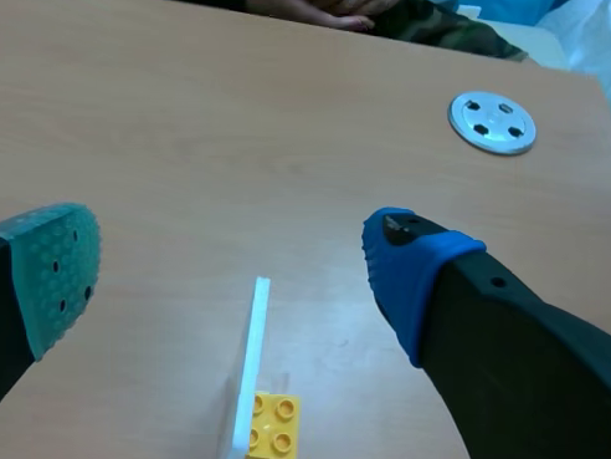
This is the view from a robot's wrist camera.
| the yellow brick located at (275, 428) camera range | 25 cm |
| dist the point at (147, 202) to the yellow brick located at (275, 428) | 18 cm |
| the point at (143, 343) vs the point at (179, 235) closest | The point at (143, 343) |
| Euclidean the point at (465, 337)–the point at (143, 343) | 24 cm |
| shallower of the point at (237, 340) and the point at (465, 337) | The point at (465, 337) |
